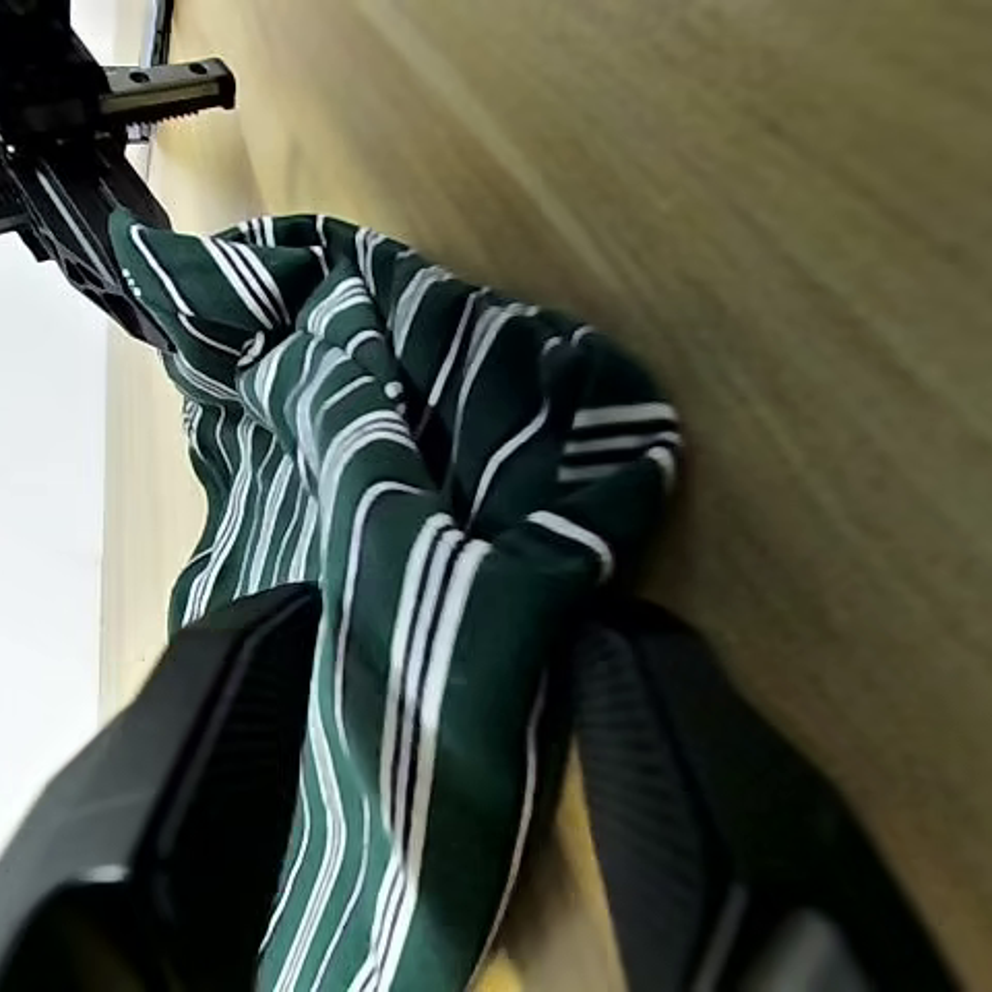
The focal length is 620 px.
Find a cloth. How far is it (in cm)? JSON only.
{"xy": [430, 618], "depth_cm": 9.2}
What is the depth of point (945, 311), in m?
0.06
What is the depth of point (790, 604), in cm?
7.1
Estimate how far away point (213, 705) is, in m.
0.07
